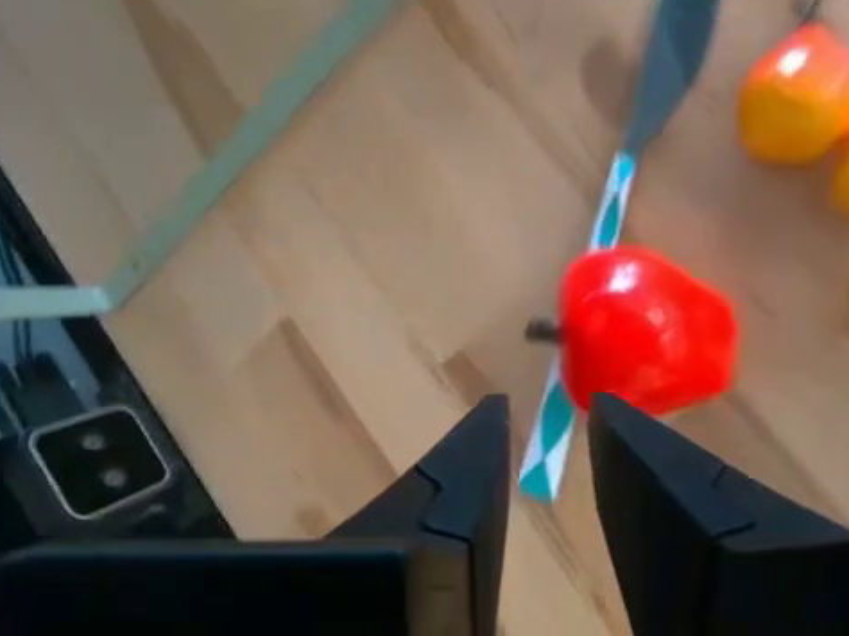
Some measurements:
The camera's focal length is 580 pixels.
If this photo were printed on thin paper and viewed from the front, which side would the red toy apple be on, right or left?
right

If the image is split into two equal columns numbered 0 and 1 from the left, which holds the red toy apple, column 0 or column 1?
column 1

